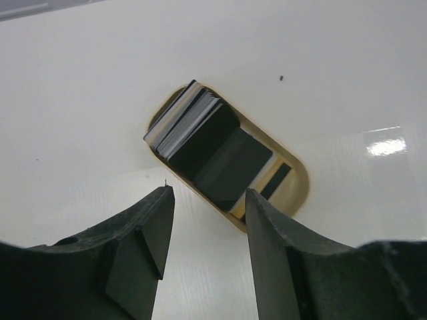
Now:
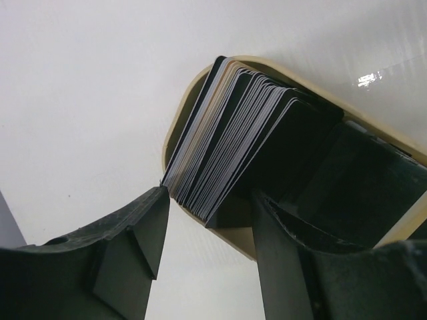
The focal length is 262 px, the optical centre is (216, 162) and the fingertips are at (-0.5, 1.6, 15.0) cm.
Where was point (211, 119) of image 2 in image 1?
[183, 106]
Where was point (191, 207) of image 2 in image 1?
[160, 150]
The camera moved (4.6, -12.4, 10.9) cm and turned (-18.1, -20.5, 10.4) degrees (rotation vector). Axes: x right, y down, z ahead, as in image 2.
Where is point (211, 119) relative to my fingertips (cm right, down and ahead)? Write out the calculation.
Match in image 1: (183, 106)
Lens distortion: small
With the camera's turn undone = (183, 106) rotated by (18.1, 20.5, -10.4) degrees = (261, 7)
Disparity in y = 7 - 119 = -112 px
Pixels from centre = 7 - 162 = -155 px
Depth = (focal length * move down - pixels from centre * move ahead) / disparity = (262 * (-12.4) - (-155) * 10.9) / (-112) = (-3248.8 - (-1689.5)) / (-112) = -1559.3 / (-112) = 13.9 cm
Right of the camera = (x - centre x) * depth / focal length = (211 - 216) * 13.9 / 262 = -0.3 cm
Down from the camera = (y - centre y) * depth / focal length = (119 - 162) * 13.9 / 262 = -2.3 cm
Offset = (right, down, depth) - fingertips = (-0.3, -2.3, 13.9) - (-0.5, 1.6, 15.0) = (0.2, -3.9, -1.1) cm
Between the fingers? no
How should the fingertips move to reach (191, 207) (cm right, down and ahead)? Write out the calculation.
Match in image 1: (160, 150)
Lens distortion: small
With the camera's turn undone = (160, 150) rotated by (18.1, 20.5, -10.4) degrees = (245, 66)
Disparity in y = 66 - 207 = -141 px
Pixels from centre = 66 - 162 = -96 px
Depth = (focal length * move down - pixels from centre * move ahead) / disparity = (262 * (-12.4) - (-96) * 10.9) / (-141) = (-3248.8 - (-1046.4)) / (-141) = -2202.4 / (-141) = 15.6 cm
Right of the camera = (x - centre x) * depth / focal length = (191 - 216) * 15.6 / 262 = -1.5 cm
Down from the camera = (y - centre y) * depth / focal length = (207 - 162) * 15.6 / 262 = 2.7 cm
Offset = (right, down, depth) - fingertips = (-1.5, 2.7, 15.6) - (-0.5, 1.6, 15.0) = (-1.0, 1.1, 0.6) cm
Between the fingers? maybe
